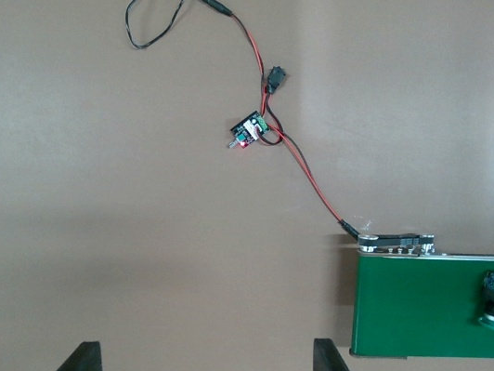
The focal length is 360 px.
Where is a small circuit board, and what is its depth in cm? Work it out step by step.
Location: (253, 126)
Edges: (228, 145), (263, 119)
Span in pixels = sqrt((263 - 228)^2 + (145 - 119)^2) = 44 px
Actual span: about 6.5 cm
Distance = focal length * actual span / span in pixels = 360 * 6.5 / 44 = 53.2 cm
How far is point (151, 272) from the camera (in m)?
0.578
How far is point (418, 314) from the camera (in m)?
0.516
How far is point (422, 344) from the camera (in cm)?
52.0
